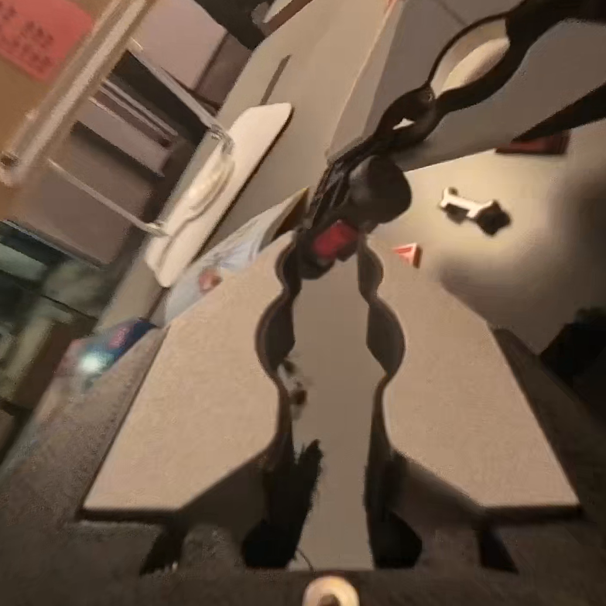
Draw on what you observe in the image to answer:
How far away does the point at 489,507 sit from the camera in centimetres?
6.3

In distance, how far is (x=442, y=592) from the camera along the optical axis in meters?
0.052

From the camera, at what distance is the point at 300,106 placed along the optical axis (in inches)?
18.09

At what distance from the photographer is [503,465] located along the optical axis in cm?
6.8

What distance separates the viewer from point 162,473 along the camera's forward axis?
0.070m

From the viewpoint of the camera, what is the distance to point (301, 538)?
20.1 centimetres

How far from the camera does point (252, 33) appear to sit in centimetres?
255.2

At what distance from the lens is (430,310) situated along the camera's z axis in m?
0.100

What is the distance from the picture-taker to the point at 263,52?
0.702m
